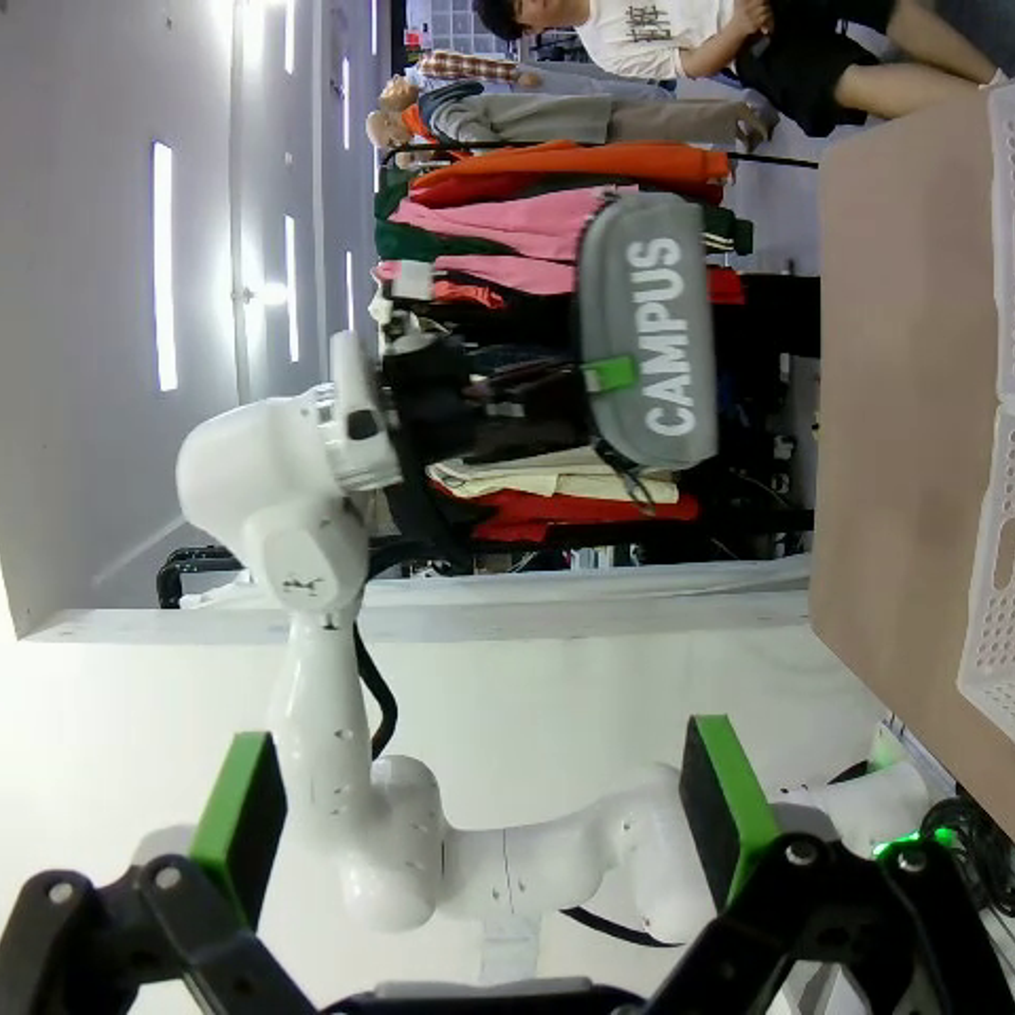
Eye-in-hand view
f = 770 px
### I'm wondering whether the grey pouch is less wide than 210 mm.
Yes

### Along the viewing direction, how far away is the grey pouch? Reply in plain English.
Depth: 536 mm.

